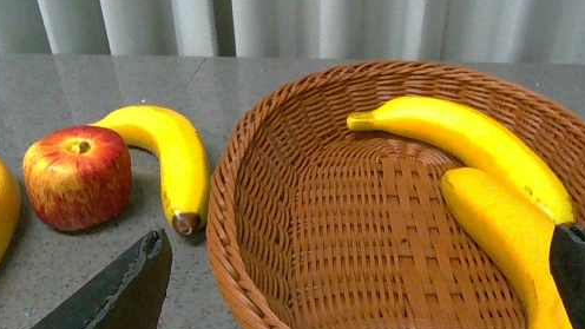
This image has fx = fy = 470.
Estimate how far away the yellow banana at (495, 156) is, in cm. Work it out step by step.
Actual size: about 15.9 cm
Endpoints: (381, 105), (564, 188)
Size in pixels = sqrt((564 - 381)^2 + (188 - 105)^2) = 201 px
Distance = focal length * actual size / size in pixels = 470 * 15.9 / 201 = 37.2 cm
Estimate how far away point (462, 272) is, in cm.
28.5
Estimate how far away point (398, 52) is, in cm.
66.7
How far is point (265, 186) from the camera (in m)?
0.328
